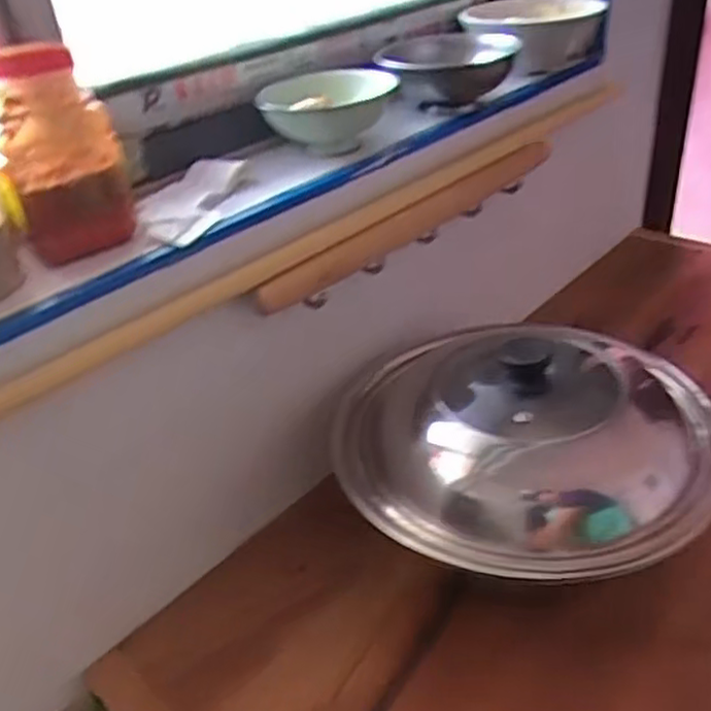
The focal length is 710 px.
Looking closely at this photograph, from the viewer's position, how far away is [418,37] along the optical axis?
0.81m

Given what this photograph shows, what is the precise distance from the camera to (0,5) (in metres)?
0.52

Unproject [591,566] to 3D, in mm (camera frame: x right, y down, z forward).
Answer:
(167, 148, 499)

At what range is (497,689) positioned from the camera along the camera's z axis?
54.2 cm

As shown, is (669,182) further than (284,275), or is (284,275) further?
(669,182)

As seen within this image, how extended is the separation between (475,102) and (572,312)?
0.37m

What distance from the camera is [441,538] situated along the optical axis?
0.54m

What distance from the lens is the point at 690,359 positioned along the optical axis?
2.838ft

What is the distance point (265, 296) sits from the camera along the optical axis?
0.58 m

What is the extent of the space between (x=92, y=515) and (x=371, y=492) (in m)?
0.29

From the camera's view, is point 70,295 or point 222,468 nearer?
point 70,295

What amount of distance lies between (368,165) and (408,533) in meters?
0.33

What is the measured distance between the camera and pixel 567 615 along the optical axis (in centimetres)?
59.0

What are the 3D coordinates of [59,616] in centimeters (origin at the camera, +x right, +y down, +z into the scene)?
(-29.2, 25.8, 69.8)

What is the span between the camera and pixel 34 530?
0.67m

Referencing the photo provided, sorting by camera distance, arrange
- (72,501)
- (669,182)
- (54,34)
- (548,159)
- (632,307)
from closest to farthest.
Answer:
(54,34) → (72,501) → (548,159) → (632,307) → (669,182)

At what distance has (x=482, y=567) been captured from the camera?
51.0 centimetres

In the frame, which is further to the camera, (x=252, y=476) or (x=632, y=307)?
(x=632, y=307)

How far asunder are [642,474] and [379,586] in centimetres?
25.3

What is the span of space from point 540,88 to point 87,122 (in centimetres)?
54.0

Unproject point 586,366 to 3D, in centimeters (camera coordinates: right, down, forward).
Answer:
(22.0, 1.0, 67.4)

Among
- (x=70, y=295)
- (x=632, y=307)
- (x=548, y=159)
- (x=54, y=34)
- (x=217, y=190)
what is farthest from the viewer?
(x=632, y=307)

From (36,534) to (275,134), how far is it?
440 millimetres
